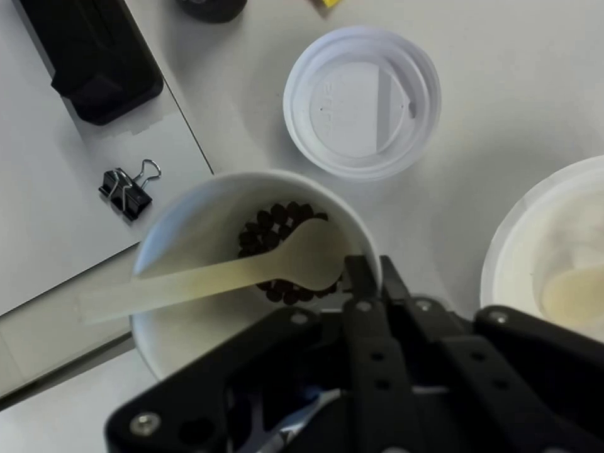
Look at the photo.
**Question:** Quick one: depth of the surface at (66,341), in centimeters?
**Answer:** 33.1

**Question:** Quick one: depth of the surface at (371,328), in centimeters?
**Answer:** 11.7

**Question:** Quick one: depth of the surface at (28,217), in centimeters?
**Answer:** 32.9

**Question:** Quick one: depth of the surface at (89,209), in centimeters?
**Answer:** 32.5

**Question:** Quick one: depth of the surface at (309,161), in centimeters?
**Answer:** 31.8

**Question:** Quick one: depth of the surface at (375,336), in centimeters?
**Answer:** 10.9

